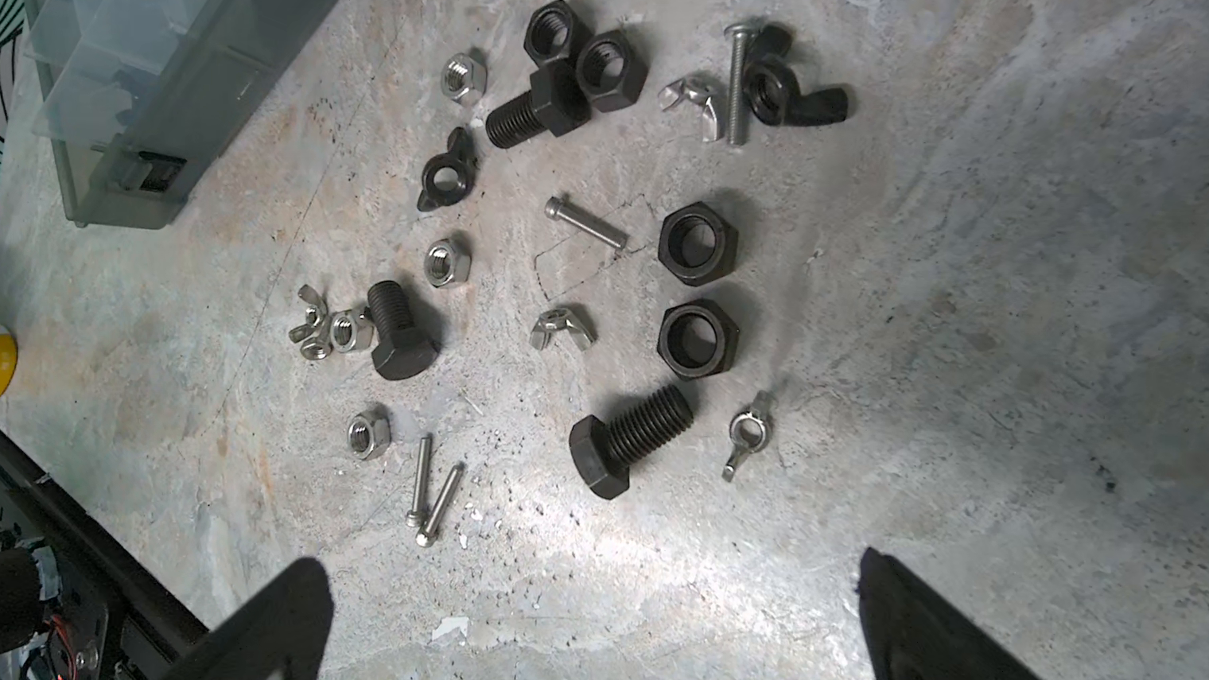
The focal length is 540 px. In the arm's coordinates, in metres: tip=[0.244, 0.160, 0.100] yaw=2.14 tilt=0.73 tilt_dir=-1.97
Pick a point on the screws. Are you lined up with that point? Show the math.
Screws: at (628, 445)
Spot straight below the gripper: (712, 478)
Offset right in the image ≈ -0.025 m
Offset up in the image ≈ 0.010 m
Image right, in the arm's axes = (cos(yaw), sin(yaw)) = (cos(2.14), sin(2.14)) = (-0.539, 0.842)
Image up, in the arm's axes = (-sin(yaw), cos(yaw)) = (-0.842, -0.539)
Move = offset right · image right + offset up · image up = -0.025 · (-0.539, 0.842) + 0.010 · (-0.842, -0.539) = (0.005, -0.026) m
Target = tip + move = (0.244, 0.160) + (0.005, -0.026) = (0.249, 0.134) m
Distance to move = √(0.005² + (-0.026)²) = 0.026 m
Lined up (within 0.02 m)? 0.026 ≥ 0.02, so no
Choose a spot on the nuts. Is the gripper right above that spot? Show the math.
Nuts: at (696, 242)
Spot straight below the gripper: (712, 478)
Offset right in the image ≈ -0.003 m
Offset up in the image ≈ 0.075 m
Image right, in the arm's axes = (cos(yaw), sin(yaw)) = (cos(2.14), sin(2.14)) = (-0.539, 0.842)
Image up, in the arm's axes = (-sin(yaw), cos(yaw)) = (-0.842, -0.539)
Move = offset right · image right + offset up · image up = -0.003 · (-0.539, 0.842) + 0.075 · (-0.842, -0.539) = (-0.062, -0.043) m
Target = tip + move = (0.244, 0.160) + (-0.062, -0.043) = (0.182, 0.117) m
Distance to move = √((-0.062)² + (-0.043)²) = 0.075 m
Lined up (within 0.02 m)? 0.075 ≥ 0.02, so no
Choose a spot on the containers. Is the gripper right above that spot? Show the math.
Containers: at (135, 28)
Spot straight below the gripper: (712, 478)
Offset right in the image ≈ -0.315 m
Offset up in the image ≈ 0.209 m
Image right, in the arm's axes = (cos(yaw), sin(yaw)) = (cos(2.14), sin(2.14)) = (-0.539, 0.842)
Image up, in the arm's axes = (-sin(yaw), cos(yaw)) = (-0.842, -0.539)
Move = offset right · image right + offset up · image up = -0.315 · (-0.539, 0.842) + 0.209 · (-0.842, -0.539) = (-0.006, -0.378) m
Target = tip + move = (0.244, 0.160) + (-0.006, -0.378) = (0.238, -0.218) m
Distance to move = √((-0.006)² + (-0.378)²) = 0.378 m
Lined up (within 0.02 m)? 0.378 ≥ 0.02, so no
